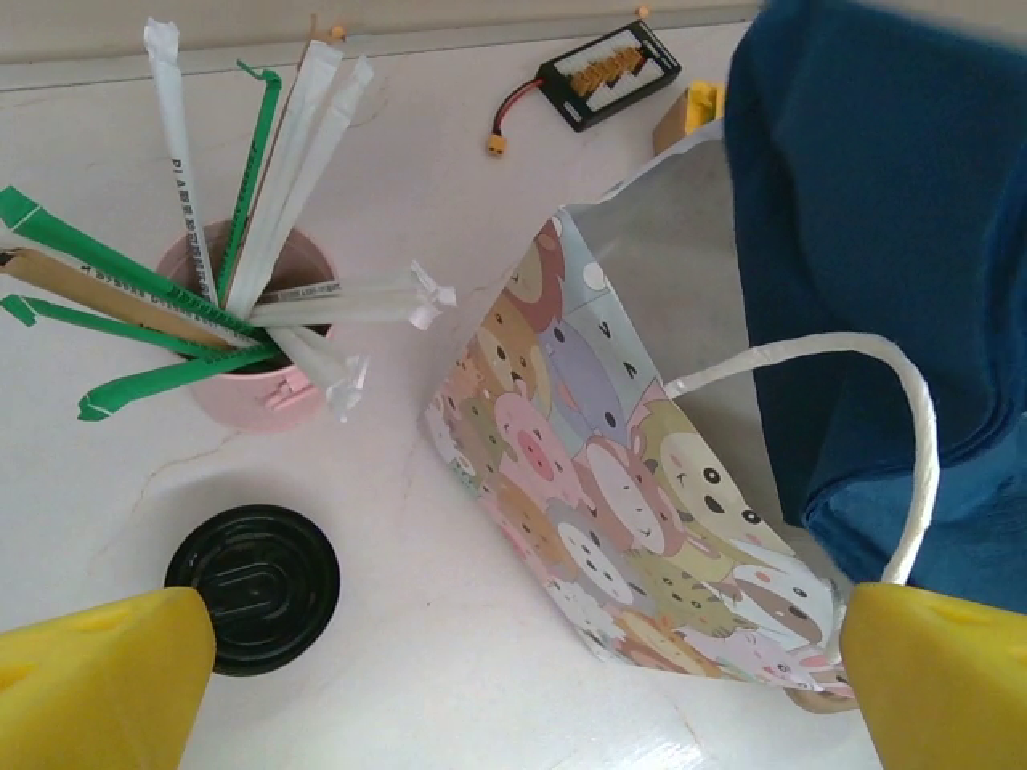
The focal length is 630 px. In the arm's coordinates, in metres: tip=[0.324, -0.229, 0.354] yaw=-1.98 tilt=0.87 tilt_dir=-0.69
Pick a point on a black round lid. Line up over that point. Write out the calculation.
Black round lid: at (262, 568)
Going straight down, the gripper lands at: (357, 629)
Gap right in the picture ≈ -0.059 m
Gap up in the picture ≈ 0.032 m
Picture right, in the arm's axes = (cos(yaw), sin(yaw)) = (cos(-1.98), sin(-1.98)) = (-0.398, -0.917)
Picture up, in the arm's axes = (-sin(yaw), cos(yaw)) = (0.917, -0.398)
Move = gap right × picture right + gap up × picture up = -0.059 × (-0.398, -0.917) + 0.032 × (0.917, -0.398) = (0.053, 0.041) m
New position = tip + move = (0.324, -0.229) + (0.053, 0.041) = (0.377, -0.188) m
Distance to move = √(0.053² + 0.041²) = 0.067 m
Lined up already (within 0.02 m)? 0.067 ≥ 0.02, so no
